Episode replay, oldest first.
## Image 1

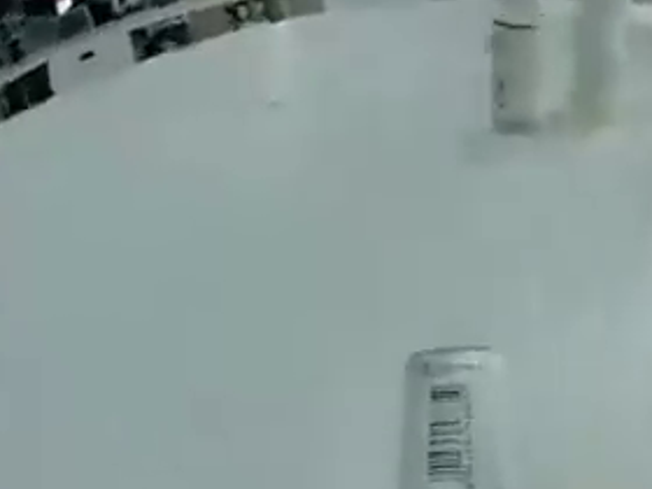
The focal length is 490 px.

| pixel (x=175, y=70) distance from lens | 710 millimetres. |
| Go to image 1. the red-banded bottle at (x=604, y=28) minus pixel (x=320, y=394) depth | 148 millimetres. |
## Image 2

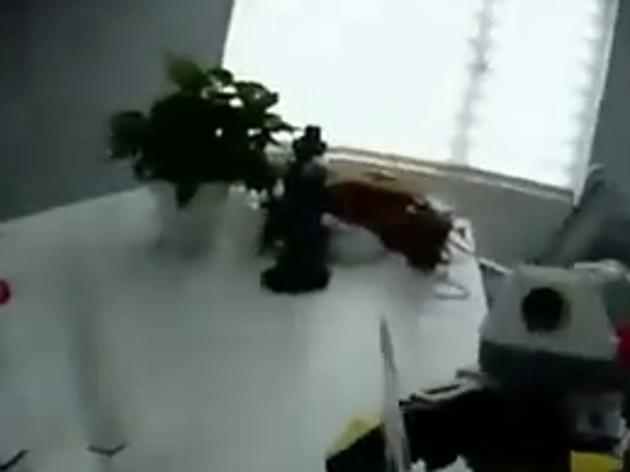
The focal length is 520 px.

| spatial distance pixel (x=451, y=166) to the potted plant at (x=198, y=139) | 1464 millimetres. |
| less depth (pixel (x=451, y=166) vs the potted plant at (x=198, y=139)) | The potted plant at (x=198, y=139). |
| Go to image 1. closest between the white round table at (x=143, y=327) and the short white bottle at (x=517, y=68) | The white round table. |
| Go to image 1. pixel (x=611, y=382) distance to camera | 155 millimetres. |
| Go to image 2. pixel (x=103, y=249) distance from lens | 939 millimetres. |
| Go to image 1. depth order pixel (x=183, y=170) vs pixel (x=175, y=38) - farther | Pixel (x=175, y=38). |
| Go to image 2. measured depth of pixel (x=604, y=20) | 1855 millimetres. |
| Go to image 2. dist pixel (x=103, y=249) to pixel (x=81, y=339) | 706 millimetres. |
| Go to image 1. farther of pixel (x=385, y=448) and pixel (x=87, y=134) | Pixel (x=87, y=134). |
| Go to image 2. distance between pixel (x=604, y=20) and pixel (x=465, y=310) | 1832 millimetres. |
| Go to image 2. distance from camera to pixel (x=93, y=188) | 2602 millimetres. |
